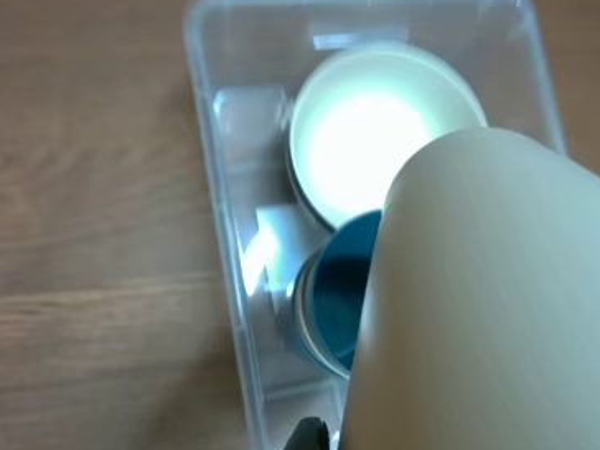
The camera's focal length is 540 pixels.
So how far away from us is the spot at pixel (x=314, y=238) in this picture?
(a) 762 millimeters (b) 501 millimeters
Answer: (b) 501 millimeters
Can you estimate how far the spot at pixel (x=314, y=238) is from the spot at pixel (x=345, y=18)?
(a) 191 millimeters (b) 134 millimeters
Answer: (a) 191 millimeters
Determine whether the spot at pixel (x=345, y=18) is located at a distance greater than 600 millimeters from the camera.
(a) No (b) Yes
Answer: (a) No
